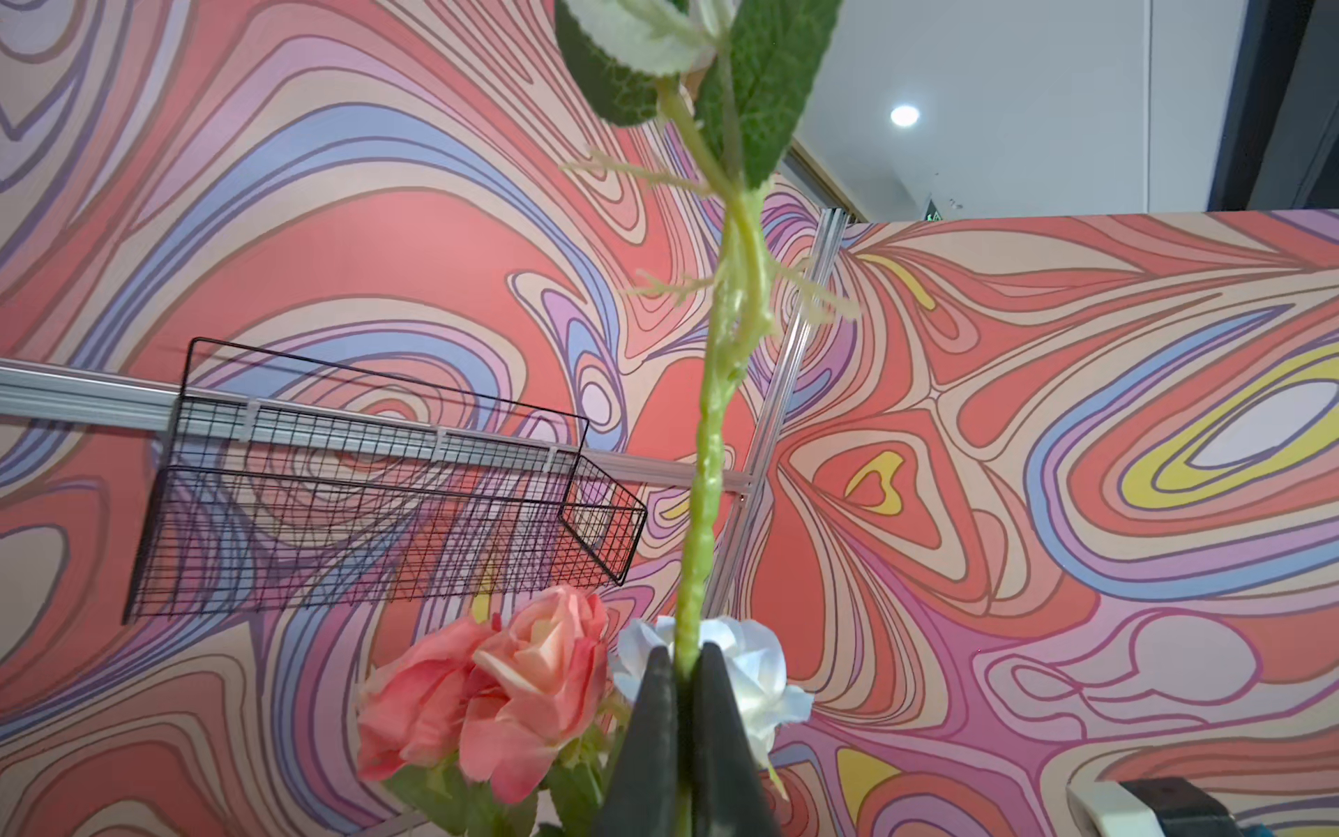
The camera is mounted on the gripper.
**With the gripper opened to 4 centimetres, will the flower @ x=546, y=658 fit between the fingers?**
no

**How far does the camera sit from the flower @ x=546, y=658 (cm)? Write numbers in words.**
twenty centimetres

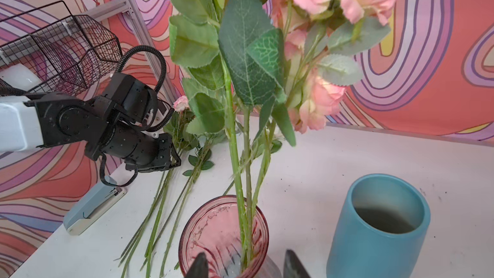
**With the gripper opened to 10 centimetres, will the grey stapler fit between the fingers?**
yes

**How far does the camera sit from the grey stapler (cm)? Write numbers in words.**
fifty-seven centimetres

